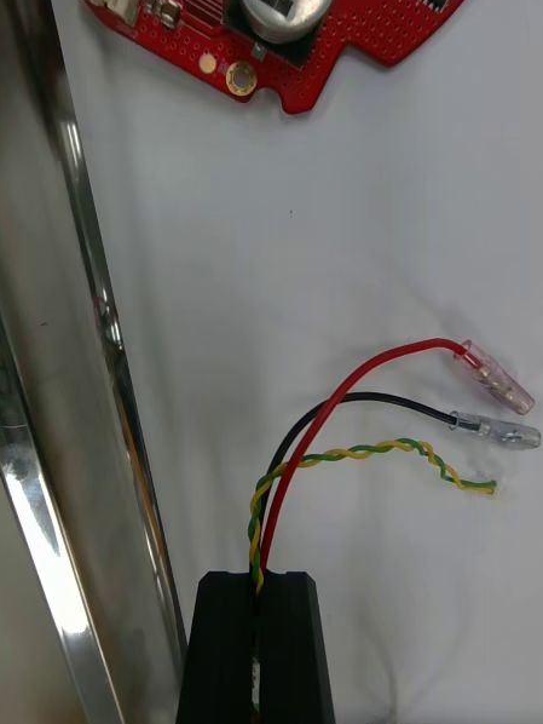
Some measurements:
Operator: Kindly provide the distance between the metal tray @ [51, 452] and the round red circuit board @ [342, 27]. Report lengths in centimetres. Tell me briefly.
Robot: About 10.2 cm, straight-line.
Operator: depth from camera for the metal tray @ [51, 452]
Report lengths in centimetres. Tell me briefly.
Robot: Maybe 10.0 cm.
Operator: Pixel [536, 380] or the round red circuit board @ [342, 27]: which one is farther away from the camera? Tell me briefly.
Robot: Pixel [536, 380], I'd say.
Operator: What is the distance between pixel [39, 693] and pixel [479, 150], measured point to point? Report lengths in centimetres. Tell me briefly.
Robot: Close to 23.2 cm.
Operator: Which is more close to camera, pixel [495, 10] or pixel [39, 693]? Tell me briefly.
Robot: Pixel [495, 10] is closer to the camera.
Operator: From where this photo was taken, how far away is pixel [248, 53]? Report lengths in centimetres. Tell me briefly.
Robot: Roughly 8.9 cm.
